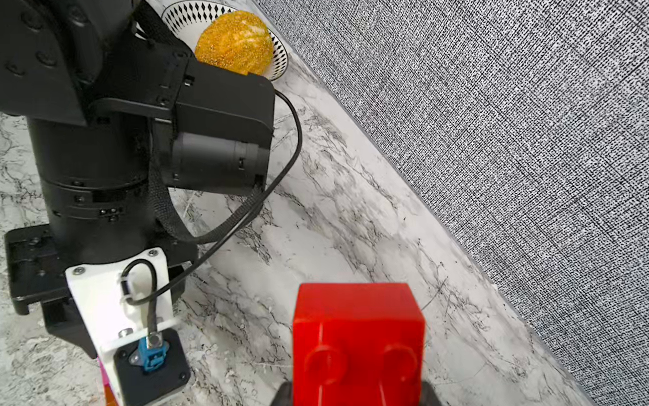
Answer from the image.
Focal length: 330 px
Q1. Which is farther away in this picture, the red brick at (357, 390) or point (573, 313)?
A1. point (573, 313)

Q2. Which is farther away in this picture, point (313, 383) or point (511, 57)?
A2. point (511, 57)

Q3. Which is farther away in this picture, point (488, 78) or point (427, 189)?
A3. point (427, 189)

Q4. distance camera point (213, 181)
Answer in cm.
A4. 20.9

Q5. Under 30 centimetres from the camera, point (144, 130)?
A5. yes

